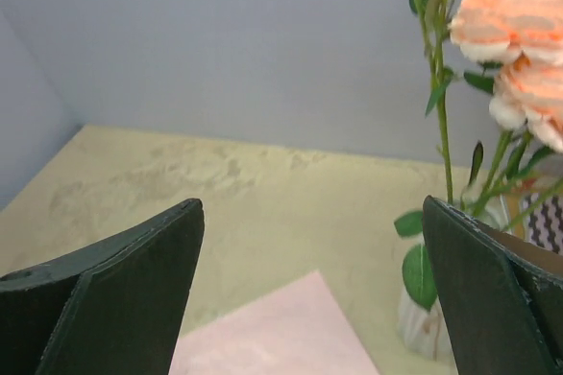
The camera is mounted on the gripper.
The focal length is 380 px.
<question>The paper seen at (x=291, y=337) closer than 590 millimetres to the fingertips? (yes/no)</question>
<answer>yes</answer>
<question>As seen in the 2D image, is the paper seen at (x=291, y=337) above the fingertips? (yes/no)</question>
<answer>no</answer>
